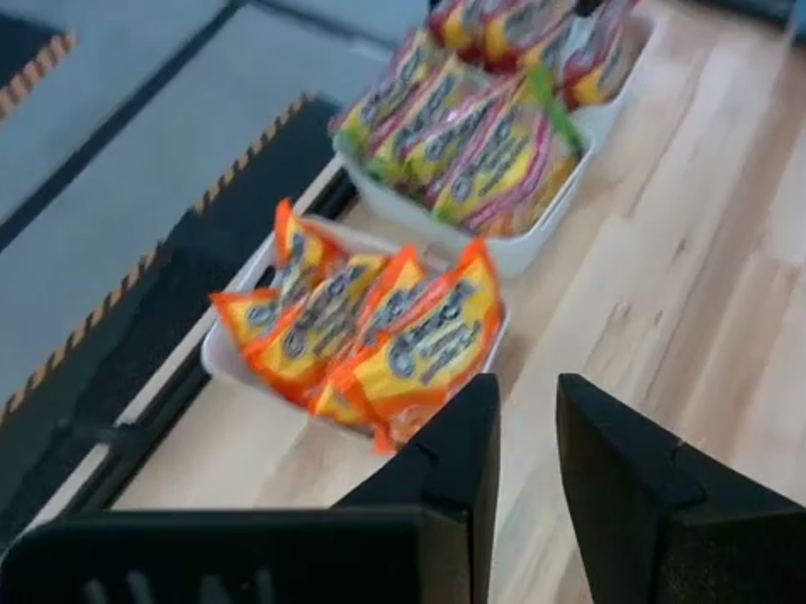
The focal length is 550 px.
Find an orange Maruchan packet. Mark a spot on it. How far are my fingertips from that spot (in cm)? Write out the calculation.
Where the fingertips would meet: pixel (526, 400), depth ≈ 11.0 cm
Orange Maruchan packet: pixel (291, 355), depth ≈ 38.4 cm
Ahead = object depth - fingertip depth = 38.4 - 11.0 = 27.4 cm
Right of the fingertips ≈ -13.9 cm
Down from the fingertips ≈ 1.7 cm
Straight-line distance = sqrt(ahead^2 + right^2 + down^2) = sqrt(27.4^2 + (-13.9)^2 + 1.7^2) = 30.8 cm
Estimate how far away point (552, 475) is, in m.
0.42
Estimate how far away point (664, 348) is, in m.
0.47
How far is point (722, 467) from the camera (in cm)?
6.8
